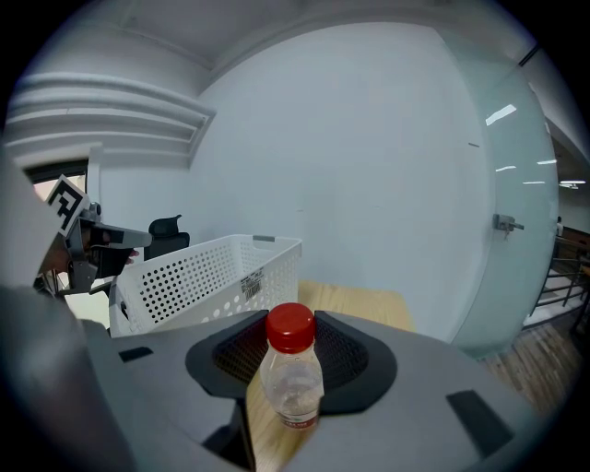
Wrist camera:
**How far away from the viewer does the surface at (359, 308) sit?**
14.5 inches

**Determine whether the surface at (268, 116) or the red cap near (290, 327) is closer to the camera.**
The red cap near (290, 327)

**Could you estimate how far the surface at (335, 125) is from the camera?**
24.6 inches

